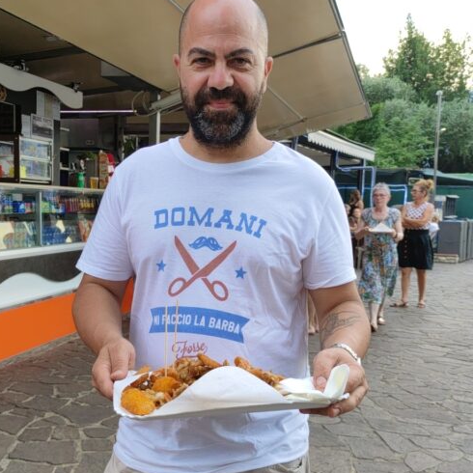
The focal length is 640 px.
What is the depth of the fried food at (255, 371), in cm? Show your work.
Edge pixels: (234, 362), (280, 383)
True size: about 12.7 cm
Apparent size = sqrt((280 - 234)^2 + (383 - 362)^2) = 51 px
Distance from the camera = focal length * true size / apparent size = 640 * 12.7 / 51 = 159.4 cm
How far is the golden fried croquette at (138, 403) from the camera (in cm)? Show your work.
Edge pixels: (120, 401), (155, 401)
True size: about 8.2 cm
Apparent size = 155 - 120 = 35 px
Distance from the camera = focal length * true size / apparent size = 640 * 8.2 / 35 = 149.9 cm
